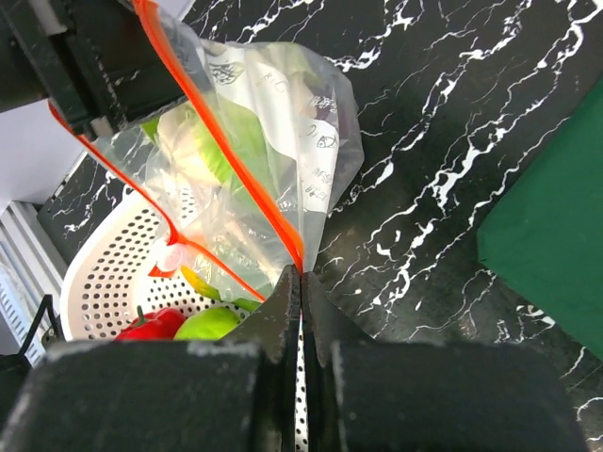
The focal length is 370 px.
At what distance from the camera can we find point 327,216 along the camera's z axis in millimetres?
391

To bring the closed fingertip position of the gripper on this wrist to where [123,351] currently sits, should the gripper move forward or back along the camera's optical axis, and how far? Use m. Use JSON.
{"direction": "back", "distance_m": 0.115}

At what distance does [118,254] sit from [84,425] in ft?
1.445

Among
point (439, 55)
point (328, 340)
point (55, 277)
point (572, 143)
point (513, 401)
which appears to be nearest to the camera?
point (513, 401)

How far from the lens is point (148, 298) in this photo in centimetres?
46.5

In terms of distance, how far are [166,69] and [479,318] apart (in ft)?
1.045

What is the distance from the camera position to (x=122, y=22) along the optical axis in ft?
0.595

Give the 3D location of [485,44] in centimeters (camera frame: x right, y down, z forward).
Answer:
(17.2, -17.7, 34.9)

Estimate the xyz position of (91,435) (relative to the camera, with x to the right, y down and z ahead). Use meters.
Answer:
(-0.017, 0.017, 0.029)

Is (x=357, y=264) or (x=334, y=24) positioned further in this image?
(x=334, y=24)

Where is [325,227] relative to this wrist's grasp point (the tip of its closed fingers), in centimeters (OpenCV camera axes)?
(2.3, -2.2, 24.2)

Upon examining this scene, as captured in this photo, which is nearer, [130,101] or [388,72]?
[130,101]

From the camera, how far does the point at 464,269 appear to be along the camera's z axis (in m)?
0.341

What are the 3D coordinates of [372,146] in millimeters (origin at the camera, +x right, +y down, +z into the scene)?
(69, -86, 380)

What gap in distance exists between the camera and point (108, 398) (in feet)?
0.102

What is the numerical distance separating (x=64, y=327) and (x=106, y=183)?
205 millimetres

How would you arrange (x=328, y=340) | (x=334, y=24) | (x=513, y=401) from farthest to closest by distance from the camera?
(x=334, y=24) → (x=328, y=340) → (x=513, y=401)

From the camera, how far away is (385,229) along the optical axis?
1.211ft

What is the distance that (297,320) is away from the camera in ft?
0.317

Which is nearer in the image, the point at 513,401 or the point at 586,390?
the point at 513,401

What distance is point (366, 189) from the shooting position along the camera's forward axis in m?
0.379

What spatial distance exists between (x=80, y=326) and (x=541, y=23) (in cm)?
55.7

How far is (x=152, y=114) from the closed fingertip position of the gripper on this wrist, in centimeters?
13.2

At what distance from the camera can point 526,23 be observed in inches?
13.30

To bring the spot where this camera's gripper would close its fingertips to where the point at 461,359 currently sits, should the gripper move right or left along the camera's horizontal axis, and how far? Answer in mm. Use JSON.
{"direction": "right", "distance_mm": 16}

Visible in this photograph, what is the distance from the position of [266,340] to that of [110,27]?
17.8 centimetres

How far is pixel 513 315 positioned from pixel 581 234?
88 millimetres
